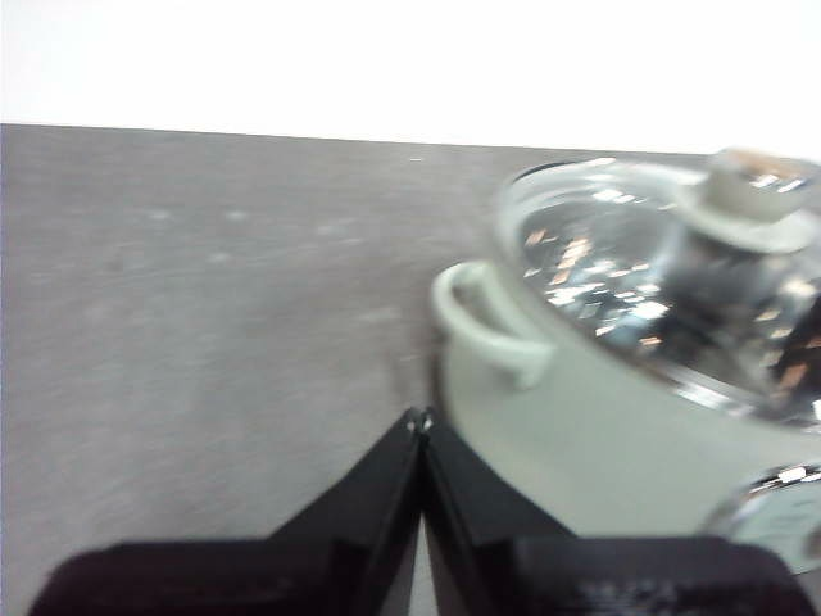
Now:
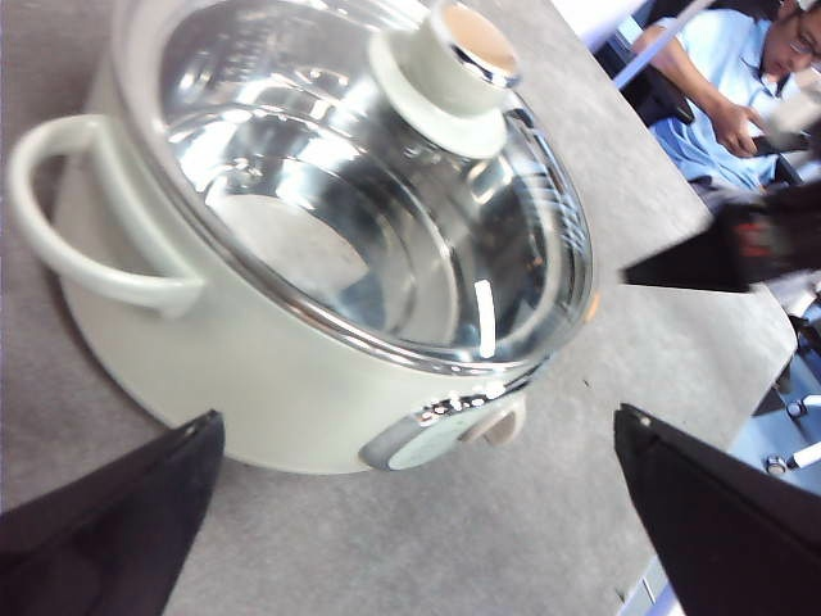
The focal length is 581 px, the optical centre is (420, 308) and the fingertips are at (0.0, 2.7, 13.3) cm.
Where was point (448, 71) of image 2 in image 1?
[743, 190]
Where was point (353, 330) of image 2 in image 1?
[691, 384]
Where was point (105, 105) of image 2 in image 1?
[487, 254]
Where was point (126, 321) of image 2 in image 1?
[491, 399]
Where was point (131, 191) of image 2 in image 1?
[507, 299]
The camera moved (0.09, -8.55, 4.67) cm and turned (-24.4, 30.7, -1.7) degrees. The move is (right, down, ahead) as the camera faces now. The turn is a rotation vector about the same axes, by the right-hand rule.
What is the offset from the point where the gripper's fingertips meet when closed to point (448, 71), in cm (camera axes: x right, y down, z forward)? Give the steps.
Match in image 1: (743, 190)
Lens distortion: small
Corrected for the turn = (743, 190) rotated by (24.4, -30.7, 1.7) degrees = (431, -69)
Shift in y = -69 − 71 = -140 px
Pixels from centre = -69 − 308 = -377 px
Depth = (focal length × move down − pixels from centre × move ahead) / shift = (581 × (-8.55) − (-377) × 4.67) / (-140) = (-4967.55 − (-1760.59)) / (-140) = -3206.96 / (-140) = 22.9 cm
Right of the camera = (x − centre x) × depth / focal length = (448 − 420) × 22.9 / 581 = 1.1 cm
Down from the camera = (y − centre y) × depth / focal length = (71 − 308) × 22.9 / 581 = -9.3 cm
From the fingertips = (right, down, depth) − fingertips = (1.1, -9.3, 22.9) − (0.0, 2.7, 13.3) = (1.1, -12.0, 9.6) cm
Between the fingers? no
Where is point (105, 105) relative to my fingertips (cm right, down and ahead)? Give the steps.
Match in image 1: (487, 254)
Lens distortion: small
Corrected for the turn = (487, 254) rotated by (24.4, -30.7, 1.7) degrees = (145, -53)
Shift in y = -53 − 105 = -158 px
Pixels from centre = -53 − 308 = -361 px
Depth = (focal length × move down − pixels from centre × move ahead) / shift = (581 × (-8.55) − (-361) × 4.67) / (-158) = (-4967.55 − (-1685.87)) / (-158) = -3281.68 / (-158) = 20.8 cm
Right of the camera = (x − centre x) × depth / focal length = (105 − 420) × 20.8 / 581 = -11.3 cm
Down from the camera = (y − centre y) × depth / focal length = (105 − 308) × 20.8 / 581 = -7.3 cm
From the fingertips = (right, down, depth) − fingertips = (-11.3, -7.3, 20.8) − (0.0, 2.7, 13.3) = (-11.3, -10.0, 7.5) cm
Between the fingers? no
